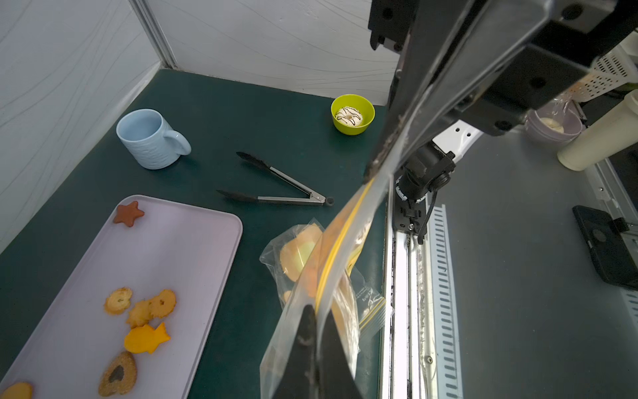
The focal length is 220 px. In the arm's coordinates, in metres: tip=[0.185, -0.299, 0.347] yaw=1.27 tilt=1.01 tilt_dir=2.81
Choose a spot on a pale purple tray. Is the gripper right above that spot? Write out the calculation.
Pale purple tray: at (173, 252)
Going straight down, the gripper lands at: (307, 331)
Offset right in the picture ~ -0.259 m
Offset up in the picture ~ 0.124 m
Picture right, in the arm's axes = (cos(yaw), sin(yaw)) = (cos(1.27), sin(1.27)) = (0.296, 0.955)
Picture up, in the arm's axes = (-sin(yaw), cos(yaw)) = (-0.955, 0.296)
Move = offset right * picture right + offset up * picture up = -0.259 * (0.296, 0.955) + 0.124 * (-0.955, 0.296) = (-0.195, -0.211) m
Goal = tip + move = (0.185, -0.299) + (-0.195, -0.211) = (-0.010, -0.510) m
Length of the move = sqrt((-0.195)**2 + (-0.211)**2) = 0.287 m
Lined up (within 0.02 m)? 0.287 >= 0.02, so no
